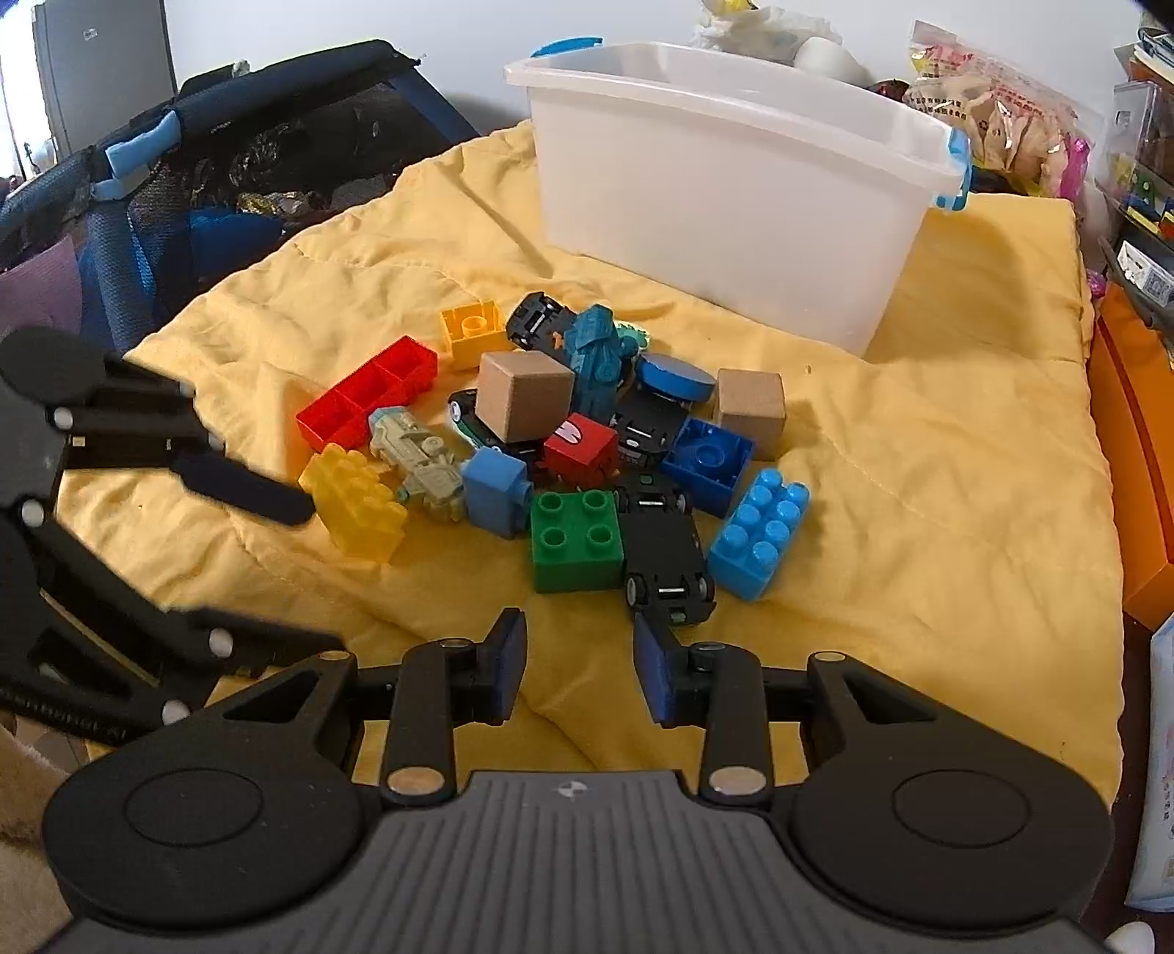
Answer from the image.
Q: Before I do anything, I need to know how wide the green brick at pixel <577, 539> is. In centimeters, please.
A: 3.0 cm
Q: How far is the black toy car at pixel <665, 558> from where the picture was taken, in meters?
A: 0.183 m
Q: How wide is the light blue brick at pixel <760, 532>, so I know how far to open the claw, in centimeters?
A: 2.4 cm
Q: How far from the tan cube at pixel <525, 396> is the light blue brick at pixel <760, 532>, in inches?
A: 3.9 in
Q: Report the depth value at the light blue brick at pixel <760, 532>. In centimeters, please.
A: 18.9 cm
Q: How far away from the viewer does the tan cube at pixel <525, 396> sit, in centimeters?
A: 20.4 cm
